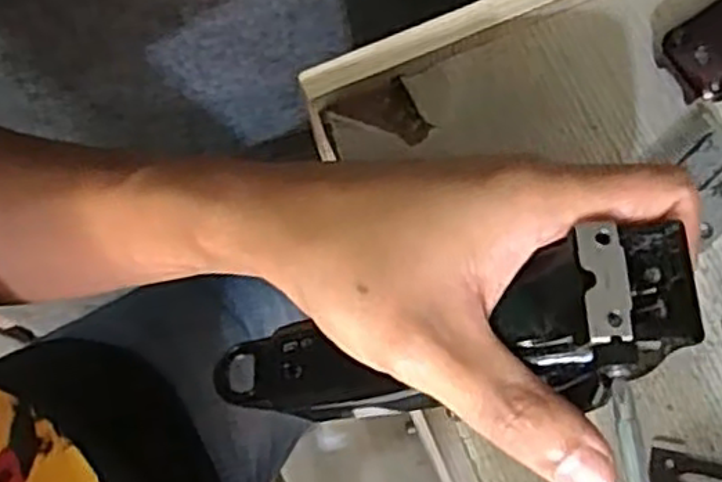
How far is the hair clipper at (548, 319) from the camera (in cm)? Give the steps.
Opposite edges: (218, 393), (684, 232)
True size ≈ 16.2 cm
Size in pixels = √((684 - 218)² + (393 - 232)²) = 493 px
Focal length ≈ 850 px
Distance from the camera = focal length × true size / size in pixels = 850 × 16.2 / 493 = 27.9 cm
